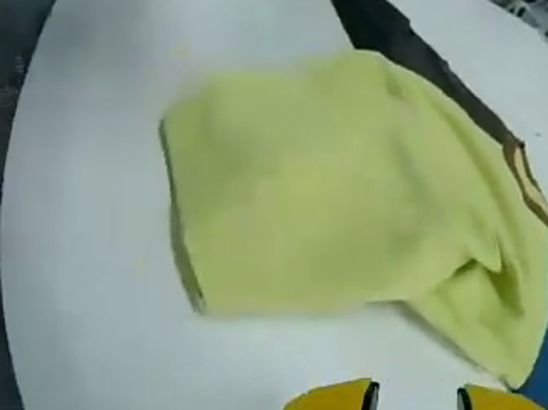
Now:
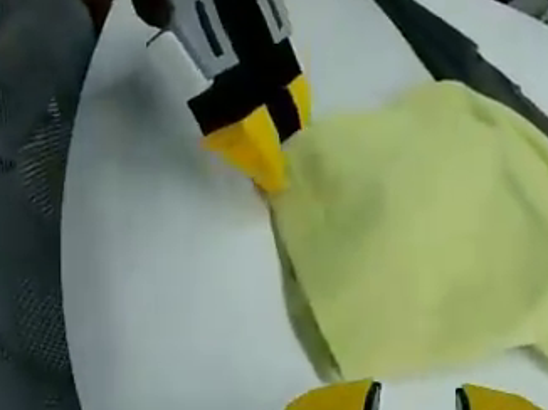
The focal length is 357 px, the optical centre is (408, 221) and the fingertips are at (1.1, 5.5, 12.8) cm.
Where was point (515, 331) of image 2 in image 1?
[388, 287]
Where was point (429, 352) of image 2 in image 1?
[292, 295]
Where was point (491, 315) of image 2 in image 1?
[359, 267]
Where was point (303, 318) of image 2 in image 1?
[184, 250]
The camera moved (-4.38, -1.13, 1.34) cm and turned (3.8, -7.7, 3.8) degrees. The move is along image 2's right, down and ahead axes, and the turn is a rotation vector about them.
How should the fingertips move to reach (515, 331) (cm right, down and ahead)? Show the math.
Match in image 1: (388, 287)
Lens distortion: too large to triangulate
Depth by eye: about 17.6 cm
Right of the camera: about 5.7 cm
Down from the camera: about 5.8 cm
From the fingertips = (right, down, depth) - fingertips = (5.7, 5.8, 17.6) - (1.1, 5.5, 12.8) = (4.6, 0.3, 4.8) cm
Between the fingers? no
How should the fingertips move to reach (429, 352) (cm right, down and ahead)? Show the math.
Match in image 1: (292, 295)
Lens distortion: too large to triangulate
Depth by eye: about 16.2 cm
Right of the camera: about 1.0 cm
Down from the camera: about 6.2 cm
From the fingertips = (right, down, depth) - fingertips = (1.0, 6.2, 16.2) - (1.1, 5.5, 12.8) = (-0.1, 0.7, 3.4) cm
Between the fingers? no
